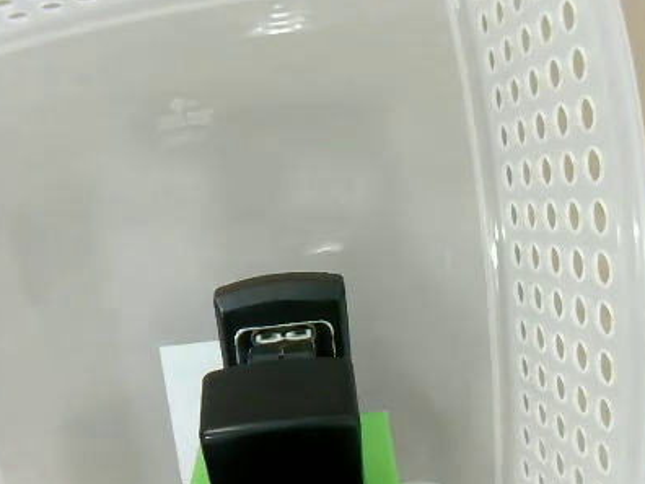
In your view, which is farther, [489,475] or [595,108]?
[489,475]

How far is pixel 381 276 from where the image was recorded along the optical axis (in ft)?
0.612

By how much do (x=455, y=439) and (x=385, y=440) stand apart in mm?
73

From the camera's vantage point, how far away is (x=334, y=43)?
180mm

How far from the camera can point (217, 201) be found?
7.12 inches

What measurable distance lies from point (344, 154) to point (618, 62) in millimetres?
90

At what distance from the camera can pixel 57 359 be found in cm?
18.0

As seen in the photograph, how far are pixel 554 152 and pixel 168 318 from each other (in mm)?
125

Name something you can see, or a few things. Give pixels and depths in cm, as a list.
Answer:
- stapler [284,413]: 9.1 cm

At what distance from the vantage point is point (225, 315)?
134 millimetres

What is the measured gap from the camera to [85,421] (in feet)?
0.595

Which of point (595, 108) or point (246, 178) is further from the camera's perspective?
point (246, 178)

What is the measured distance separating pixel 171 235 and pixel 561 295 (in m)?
0.117

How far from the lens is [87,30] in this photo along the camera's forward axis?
173 mm

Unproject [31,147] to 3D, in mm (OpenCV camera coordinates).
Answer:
(-93, -32, 175)

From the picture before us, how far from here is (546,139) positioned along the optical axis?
15.0cm

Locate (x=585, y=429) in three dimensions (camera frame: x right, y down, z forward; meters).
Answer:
(0.072, 0.048, 0.143)
